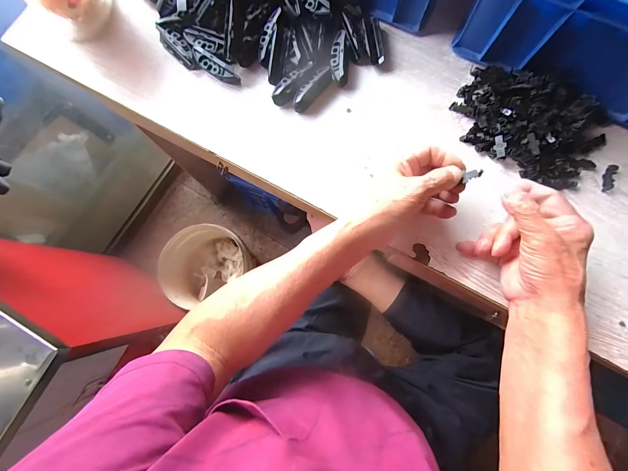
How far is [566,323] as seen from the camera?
10.01 inches

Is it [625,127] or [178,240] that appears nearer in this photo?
[625,127]

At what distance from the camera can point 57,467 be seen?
177mm

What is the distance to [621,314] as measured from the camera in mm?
335

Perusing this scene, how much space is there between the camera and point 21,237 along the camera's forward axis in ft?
3.483

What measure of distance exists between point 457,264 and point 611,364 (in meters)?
0.197

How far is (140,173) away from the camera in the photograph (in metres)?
1.225

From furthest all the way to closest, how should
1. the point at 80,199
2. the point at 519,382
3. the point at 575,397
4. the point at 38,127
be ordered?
the point at 80,199 → the point at 38,127 → the point at 519,382 → the point at 575,397

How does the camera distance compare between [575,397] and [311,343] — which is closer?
[575,397]

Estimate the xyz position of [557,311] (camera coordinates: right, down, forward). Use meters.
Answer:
(0.215, 0.067, 0.259)

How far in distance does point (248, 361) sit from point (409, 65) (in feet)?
1.417

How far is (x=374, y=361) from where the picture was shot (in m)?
0.443

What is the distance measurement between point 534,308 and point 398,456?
7.46 inches

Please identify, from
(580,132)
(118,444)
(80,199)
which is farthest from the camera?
(80,199)

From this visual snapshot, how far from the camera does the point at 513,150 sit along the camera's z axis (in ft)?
1.190

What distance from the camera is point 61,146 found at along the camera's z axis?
95.3cm

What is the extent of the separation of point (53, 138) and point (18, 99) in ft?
0.446

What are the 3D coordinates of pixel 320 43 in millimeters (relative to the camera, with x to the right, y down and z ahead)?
(9, -254, 388)

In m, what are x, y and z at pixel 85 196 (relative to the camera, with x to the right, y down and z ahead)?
(-0.850, -0.146, 1.090)

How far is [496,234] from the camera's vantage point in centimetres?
31.9

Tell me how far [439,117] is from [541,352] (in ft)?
0.957

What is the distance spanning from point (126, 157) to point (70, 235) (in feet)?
1.207

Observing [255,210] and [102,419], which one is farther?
[255,210]
